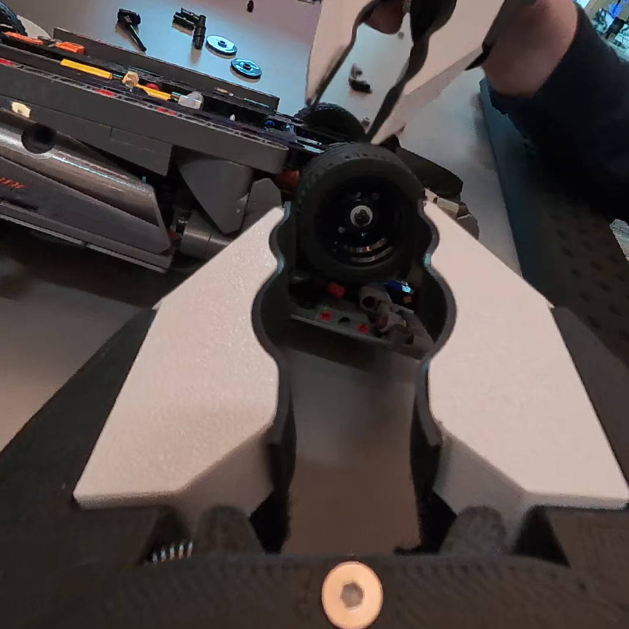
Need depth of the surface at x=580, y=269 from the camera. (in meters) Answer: 0.315 m.
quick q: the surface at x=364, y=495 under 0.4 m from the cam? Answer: Yep.
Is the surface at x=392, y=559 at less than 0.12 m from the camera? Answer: Yep.
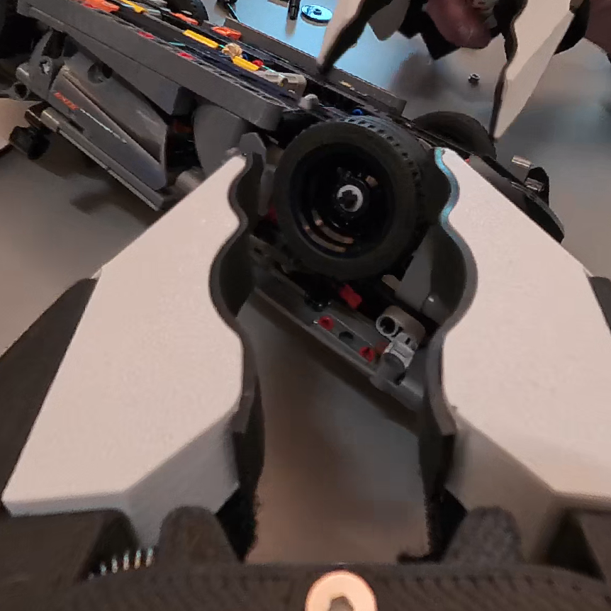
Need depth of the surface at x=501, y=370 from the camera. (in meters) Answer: 0.077 m.
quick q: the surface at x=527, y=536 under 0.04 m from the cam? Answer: Nope.
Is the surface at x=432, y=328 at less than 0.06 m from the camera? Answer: Nope.
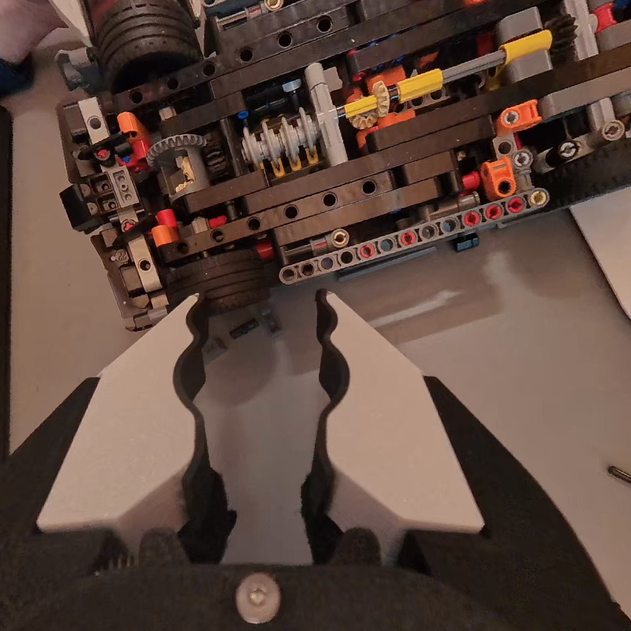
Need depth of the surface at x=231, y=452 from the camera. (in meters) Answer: 0.187 m.
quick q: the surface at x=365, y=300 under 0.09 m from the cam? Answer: Nope.
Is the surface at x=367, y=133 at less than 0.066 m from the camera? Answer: Nope.
